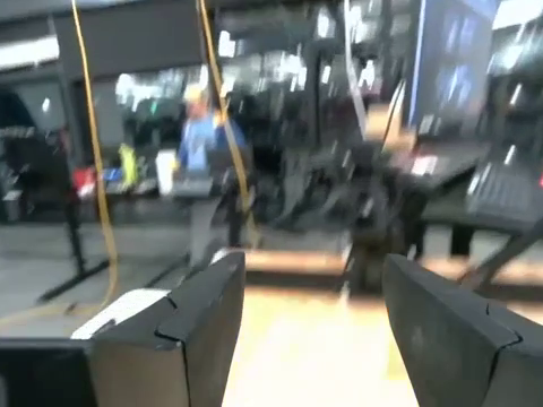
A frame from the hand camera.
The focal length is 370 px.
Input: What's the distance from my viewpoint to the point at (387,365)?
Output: 48.9 cm
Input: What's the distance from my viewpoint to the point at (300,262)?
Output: 80.7 cm
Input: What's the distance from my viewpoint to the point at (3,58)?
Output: 401.5 cm
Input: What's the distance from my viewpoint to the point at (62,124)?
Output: 404.7 cm
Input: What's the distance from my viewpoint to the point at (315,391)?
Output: 45.9 cm
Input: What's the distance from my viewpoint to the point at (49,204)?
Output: 266.5 cm
